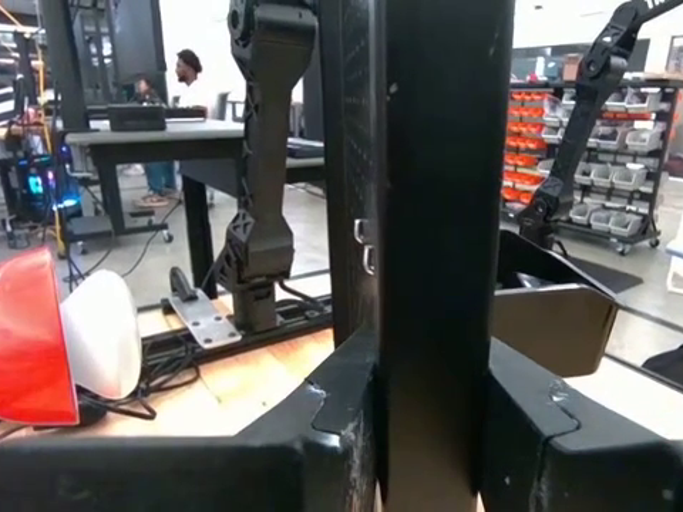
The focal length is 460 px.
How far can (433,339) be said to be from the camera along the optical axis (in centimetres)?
7.3

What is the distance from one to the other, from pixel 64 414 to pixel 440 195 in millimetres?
295

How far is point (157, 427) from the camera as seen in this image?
45.2cm

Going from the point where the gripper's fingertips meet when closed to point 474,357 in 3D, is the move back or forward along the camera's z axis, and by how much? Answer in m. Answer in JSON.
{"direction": "back", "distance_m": 0.034}

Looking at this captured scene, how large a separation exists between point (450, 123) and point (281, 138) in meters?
0.461

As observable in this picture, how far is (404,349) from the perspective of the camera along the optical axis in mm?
74

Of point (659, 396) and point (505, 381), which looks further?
point (659, 396)

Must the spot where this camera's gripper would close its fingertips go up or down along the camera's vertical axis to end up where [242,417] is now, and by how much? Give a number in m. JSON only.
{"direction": "down", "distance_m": 0.139}

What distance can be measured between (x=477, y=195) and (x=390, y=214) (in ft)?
0.043

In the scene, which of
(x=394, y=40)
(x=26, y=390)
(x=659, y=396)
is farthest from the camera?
(x=659, y=396)

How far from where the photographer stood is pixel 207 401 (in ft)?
1.602

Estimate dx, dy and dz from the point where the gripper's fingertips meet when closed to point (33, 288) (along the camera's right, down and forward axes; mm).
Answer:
(-197, -1, 173)

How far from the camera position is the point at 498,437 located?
0.073 meters

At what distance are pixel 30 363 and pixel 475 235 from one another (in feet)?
0.947

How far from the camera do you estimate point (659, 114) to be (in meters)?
2.292

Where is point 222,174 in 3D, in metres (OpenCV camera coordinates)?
(-0.295, -0.206, 1.190)

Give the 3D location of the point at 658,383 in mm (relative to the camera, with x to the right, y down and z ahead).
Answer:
(358, 144, 487)

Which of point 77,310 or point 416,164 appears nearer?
point 416,164

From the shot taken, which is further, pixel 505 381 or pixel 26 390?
pixel 26 390

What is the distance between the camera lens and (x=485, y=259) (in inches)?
2.76

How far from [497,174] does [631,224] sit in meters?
2.736

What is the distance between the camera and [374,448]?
0.077 meters

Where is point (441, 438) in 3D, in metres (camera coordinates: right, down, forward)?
(0.017, 0.031, 0.078)

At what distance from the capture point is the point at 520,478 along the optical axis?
6.5 centimetres

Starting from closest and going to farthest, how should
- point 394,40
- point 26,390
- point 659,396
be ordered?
point 394,40, point 26,390, point 659,396

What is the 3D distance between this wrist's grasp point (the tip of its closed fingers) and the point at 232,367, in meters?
0.473
